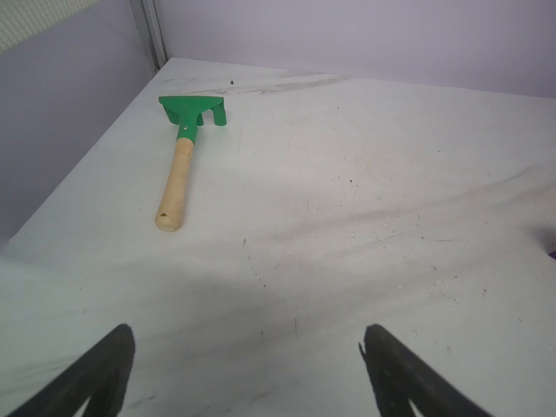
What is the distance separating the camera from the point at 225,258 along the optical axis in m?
0.19

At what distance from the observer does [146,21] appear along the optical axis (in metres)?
0.35

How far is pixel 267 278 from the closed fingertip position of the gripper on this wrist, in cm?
8.5

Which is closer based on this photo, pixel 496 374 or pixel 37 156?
pixel 496 374

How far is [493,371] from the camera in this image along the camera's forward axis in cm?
16.3

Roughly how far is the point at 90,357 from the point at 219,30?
0.44 meters

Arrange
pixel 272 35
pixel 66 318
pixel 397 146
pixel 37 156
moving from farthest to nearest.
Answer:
1. pixel 272 35
2. pixel 397 146
3. pixel 37 156
4. pixel 66 318

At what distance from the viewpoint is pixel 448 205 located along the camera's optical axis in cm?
23.9

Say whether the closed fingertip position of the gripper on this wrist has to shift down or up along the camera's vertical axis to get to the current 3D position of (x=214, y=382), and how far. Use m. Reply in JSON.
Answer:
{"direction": "down", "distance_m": 0.050}

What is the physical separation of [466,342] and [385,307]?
51mm

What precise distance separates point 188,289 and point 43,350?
0.10 metres

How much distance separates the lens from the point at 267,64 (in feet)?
1.30

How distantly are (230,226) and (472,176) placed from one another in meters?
0.25

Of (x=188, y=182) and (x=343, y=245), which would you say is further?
(x=188, y=182)

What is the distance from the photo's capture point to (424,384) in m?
0.07

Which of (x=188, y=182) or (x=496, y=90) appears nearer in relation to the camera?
(x=188, y=182)

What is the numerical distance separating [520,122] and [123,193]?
477mm

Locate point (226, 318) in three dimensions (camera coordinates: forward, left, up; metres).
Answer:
(0.161, 0.036, -0.072)

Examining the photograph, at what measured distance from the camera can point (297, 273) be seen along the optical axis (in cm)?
18.5

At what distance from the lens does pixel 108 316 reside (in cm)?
15.3

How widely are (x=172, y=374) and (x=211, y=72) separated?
1.235 ft

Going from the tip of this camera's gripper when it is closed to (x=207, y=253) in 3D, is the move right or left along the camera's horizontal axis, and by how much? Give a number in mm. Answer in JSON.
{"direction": "left", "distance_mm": 47}

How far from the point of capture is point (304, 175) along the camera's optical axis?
24.6cm

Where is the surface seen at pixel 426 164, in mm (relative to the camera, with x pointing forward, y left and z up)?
(270, -157, 44)

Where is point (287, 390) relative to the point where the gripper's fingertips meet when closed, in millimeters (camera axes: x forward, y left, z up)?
(48, -16, -53)

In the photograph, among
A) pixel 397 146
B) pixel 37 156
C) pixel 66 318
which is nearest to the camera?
pixel 66 318

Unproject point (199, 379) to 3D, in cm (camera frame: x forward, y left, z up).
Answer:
(14.0, 4.8, -9.8)
